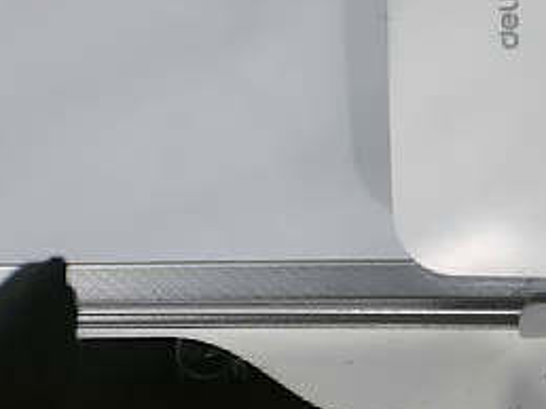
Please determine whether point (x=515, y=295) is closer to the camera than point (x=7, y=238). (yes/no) yes
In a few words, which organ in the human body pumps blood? The heart.
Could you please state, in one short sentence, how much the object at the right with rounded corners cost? Its price cannot be determined from the photo.
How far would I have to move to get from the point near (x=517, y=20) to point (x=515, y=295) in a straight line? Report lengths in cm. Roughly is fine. approx. 8 centimetres
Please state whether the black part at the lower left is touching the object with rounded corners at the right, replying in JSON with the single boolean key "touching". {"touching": false}
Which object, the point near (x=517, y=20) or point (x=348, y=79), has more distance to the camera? point (x=348, y=79)
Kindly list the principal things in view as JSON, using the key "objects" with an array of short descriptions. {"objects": ["white object with rounded corners and grey lettering", "pale grey flat surface", "silver metallic strip", "black gripper part"]}
